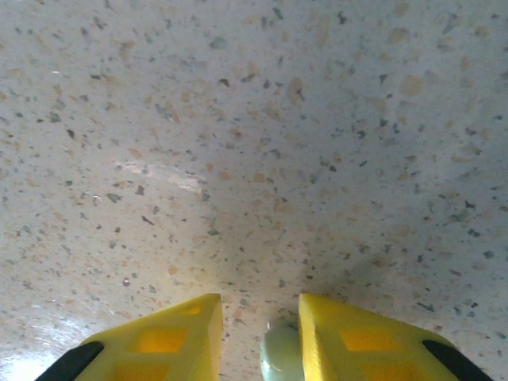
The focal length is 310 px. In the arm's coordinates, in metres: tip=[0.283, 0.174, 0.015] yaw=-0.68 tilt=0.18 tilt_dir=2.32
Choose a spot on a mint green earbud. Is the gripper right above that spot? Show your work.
Mint green earbud: at (279, 353)
Where the gripper would land: (262, 295)
Offset right in the image: about 0.007 m
Offset up in the image: about -0.011 m
Image right, in the arm's axes = (cos(yaw), sin(yaw)) = (cos(-0.68), sin(-0.68)) = (0.778, -0.629)
Image up, in the arm's axes = (-sin(yaw), cos(yaw)) = (0.629, 0.778)
Move = offset right * image right + offset up * image up = 0.007 * (0.778, -0.629) + (-0.011) * (0.629, 0.778) = (-0.001, -0.013) m
New position = tip + move = (0.283, 0.174) + (-0.001, -0.013) = (0.282, 0.161) m
Length of the move = sqrt((-0.001)^2 + (-0.013)^2) = 0.013 m
Lined up (within 0.02 m)? 0.013 < 0.02, so yes
